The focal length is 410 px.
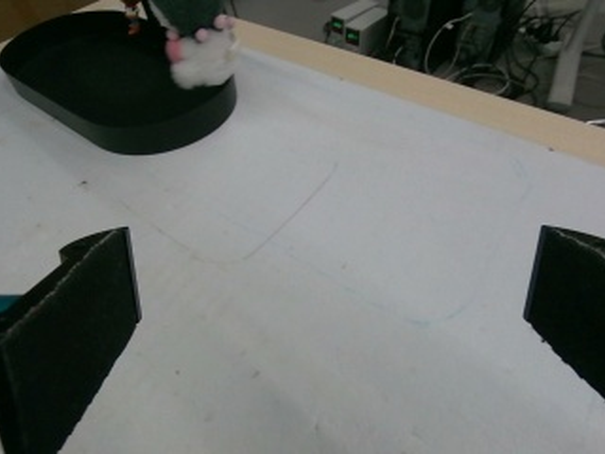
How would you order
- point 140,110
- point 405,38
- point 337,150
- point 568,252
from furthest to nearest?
point 405,38
point 140,110
point 337,150
point 568,252

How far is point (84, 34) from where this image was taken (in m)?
0.504

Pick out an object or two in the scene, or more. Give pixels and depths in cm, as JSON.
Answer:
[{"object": "sheet", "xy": [331, 303], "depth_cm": 25.1}]

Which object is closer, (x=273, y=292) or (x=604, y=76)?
(x=273, y=292)

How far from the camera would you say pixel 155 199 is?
0.316m

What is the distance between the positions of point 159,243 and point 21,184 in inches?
5.97

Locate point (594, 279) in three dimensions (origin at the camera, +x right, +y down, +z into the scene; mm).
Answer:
(54, 10, 77)

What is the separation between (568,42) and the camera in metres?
1.509

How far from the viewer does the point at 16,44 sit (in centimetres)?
45.7

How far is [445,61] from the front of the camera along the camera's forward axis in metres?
1.594

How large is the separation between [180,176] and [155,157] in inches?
1.45

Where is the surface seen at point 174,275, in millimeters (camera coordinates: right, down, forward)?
(-85, 32, 270)

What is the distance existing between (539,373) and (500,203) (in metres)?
0.124

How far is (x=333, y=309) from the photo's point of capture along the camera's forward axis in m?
0.249

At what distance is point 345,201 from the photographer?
306 millimetres

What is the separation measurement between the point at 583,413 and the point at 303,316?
148 millimetres

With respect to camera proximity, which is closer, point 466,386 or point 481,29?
point 466,386

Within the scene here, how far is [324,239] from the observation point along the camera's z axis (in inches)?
11.19
